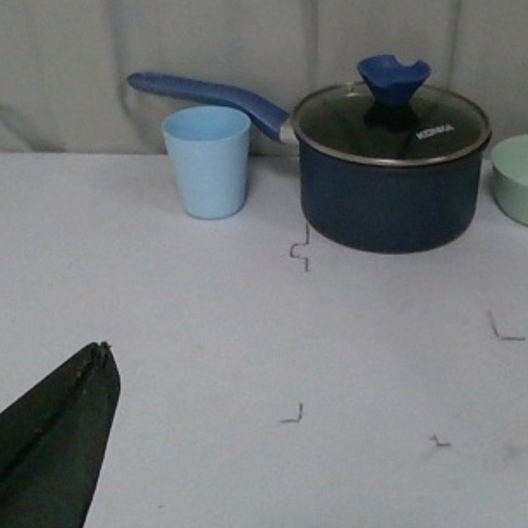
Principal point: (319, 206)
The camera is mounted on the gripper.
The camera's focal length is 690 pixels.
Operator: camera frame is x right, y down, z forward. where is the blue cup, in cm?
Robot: (-8.9, -1.0, 60.9)
